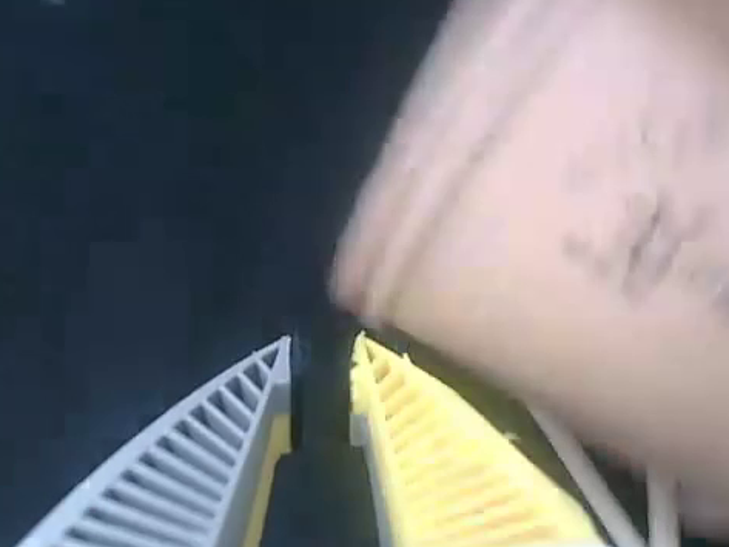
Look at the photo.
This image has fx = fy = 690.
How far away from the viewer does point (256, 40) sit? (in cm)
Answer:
21.2 centimetres.
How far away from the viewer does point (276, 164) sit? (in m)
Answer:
Around 0.200 metres.
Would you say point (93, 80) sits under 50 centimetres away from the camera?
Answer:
Yes
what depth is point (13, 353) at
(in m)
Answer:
It's 0.199 metres away.
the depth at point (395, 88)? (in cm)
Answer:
It's roughly 20.0 centimetres from the lens.
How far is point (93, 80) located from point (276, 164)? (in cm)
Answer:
Somewhere around 6.8 centimetres.
